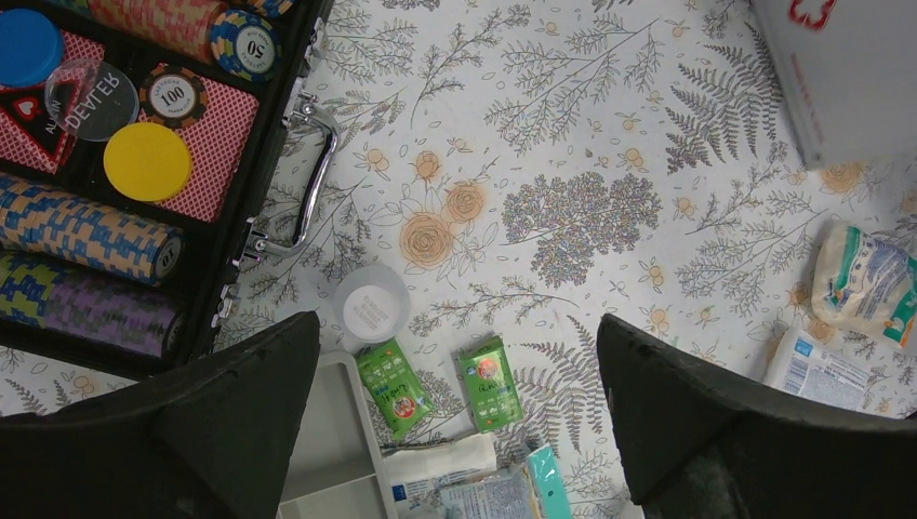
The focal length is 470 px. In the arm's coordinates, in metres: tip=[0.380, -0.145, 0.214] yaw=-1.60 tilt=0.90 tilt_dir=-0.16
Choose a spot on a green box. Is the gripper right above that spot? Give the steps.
Green box: pixel (488, 381)
Where the gripper would land: (413, 294)
Gap right in the picture ≈ 0.054 m
Gap up in the picture ≈ -0.062 m
Picture right, in the arm's axes = (cos(yaw), sin(yaw)) = (cos(-1.60), sin(-1.60)) = (-0.029, -1.000)
Picture up, in the arm's axes = (-sin(yaw), cos(yaw)) = (1.000, -0.029)
Move = gap right × picture right + gap up × picture up = 0.054 × (-0.029, -1.000) + (-0.062) × (1.000, -0.029) = (-0.064, -0.052) m
Target = tip + move = (0.380, -0.145) + (-0.064, -0.052) = (0.316, -0.197) m
Distance to move = √((-0.064)² + (-0.052)²) = 0.082 m
Lined up (within 0.02 m)? 0.082 ≥ 0.02, so no
